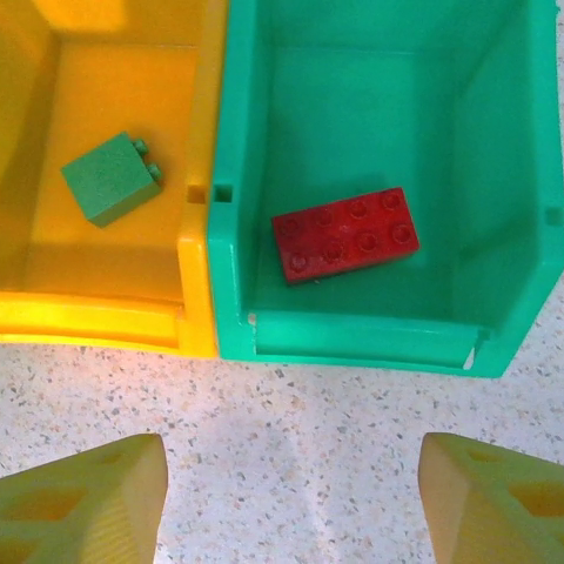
estimated width of the red lego at column 344, row 235: 33 millimetres
the green lego at column 109, row 181 span across: 37 millimetres
sensor-to-orange-yellow container at column 20, row 85 distance: 225 millimetres
straight-line distance the red lego at column 344, row 235 to the green lego at column 109, row 181: 118 millimetres
